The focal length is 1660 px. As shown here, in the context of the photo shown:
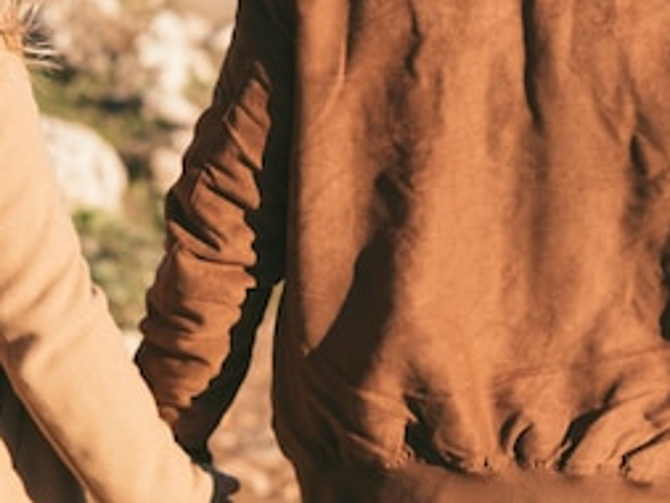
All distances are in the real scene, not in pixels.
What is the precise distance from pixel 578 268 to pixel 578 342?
0.31 ft

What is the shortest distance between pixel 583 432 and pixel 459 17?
0.54 m

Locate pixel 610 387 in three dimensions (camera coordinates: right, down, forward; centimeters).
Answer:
(34, 17, 213)

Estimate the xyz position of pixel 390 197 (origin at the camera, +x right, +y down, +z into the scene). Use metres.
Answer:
(0.07, -0.07, 2.11)

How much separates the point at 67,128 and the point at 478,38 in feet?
18.4

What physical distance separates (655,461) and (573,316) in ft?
0.70

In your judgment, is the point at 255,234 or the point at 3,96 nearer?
the point at 3,96

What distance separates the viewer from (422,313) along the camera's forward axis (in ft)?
6.88

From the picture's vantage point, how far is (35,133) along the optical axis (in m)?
1.98

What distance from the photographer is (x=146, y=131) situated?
8.34m

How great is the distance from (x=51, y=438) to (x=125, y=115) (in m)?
6.64

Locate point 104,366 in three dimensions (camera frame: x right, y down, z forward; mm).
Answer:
(-289, 145, 2072)

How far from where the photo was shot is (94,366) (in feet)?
6.76

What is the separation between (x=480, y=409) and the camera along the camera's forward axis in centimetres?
212

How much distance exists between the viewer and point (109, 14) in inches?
389

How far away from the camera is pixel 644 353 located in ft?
7.00

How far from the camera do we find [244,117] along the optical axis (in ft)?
7.13

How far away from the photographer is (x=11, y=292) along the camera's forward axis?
1.99 m

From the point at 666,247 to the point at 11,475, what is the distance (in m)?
0.89
